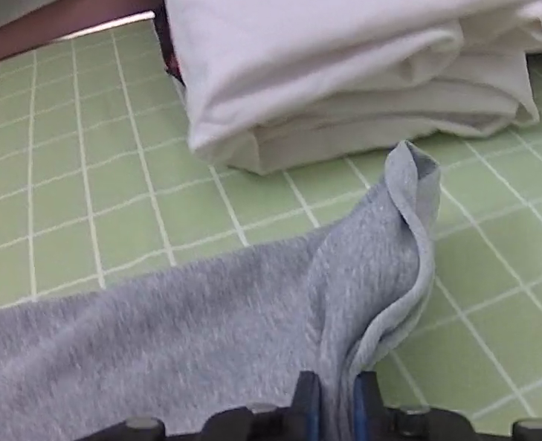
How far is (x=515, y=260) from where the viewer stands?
0.849ft

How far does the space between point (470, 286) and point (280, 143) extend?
0.437ft

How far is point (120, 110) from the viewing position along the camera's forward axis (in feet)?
1.268

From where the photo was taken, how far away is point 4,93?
43.1 centimetres

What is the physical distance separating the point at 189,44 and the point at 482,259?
195 millimetres

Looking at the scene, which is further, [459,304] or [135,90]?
[135,90]

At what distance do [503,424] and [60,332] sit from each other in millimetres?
195

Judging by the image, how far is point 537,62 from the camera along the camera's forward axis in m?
0.404

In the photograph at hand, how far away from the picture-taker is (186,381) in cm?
21.7

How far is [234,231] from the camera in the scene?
0.948 feet

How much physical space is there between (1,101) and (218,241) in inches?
10.58

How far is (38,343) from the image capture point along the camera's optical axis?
23.7cm

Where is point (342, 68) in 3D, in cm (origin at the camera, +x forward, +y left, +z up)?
(27.4, -3.5, 7.8)

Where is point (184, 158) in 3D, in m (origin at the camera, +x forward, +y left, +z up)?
(0.338, 0.054, 0.038)

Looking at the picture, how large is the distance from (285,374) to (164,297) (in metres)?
0.064

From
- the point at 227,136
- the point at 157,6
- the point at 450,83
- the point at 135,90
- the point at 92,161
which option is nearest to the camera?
the point at 227,136

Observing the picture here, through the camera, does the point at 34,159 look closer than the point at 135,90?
Yes

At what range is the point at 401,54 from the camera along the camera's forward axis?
27.3cm

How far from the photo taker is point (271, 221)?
0.292m

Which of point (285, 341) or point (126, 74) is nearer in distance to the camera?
point (285, 341)

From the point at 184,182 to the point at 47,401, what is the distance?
0.154m

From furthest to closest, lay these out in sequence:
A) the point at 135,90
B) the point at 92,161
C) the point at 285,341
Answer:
the point at 135,90, the point at 92,161, the point at 285,341

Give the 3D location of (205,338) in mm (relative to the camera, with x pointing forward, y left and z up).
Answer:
(231, 28, -50)
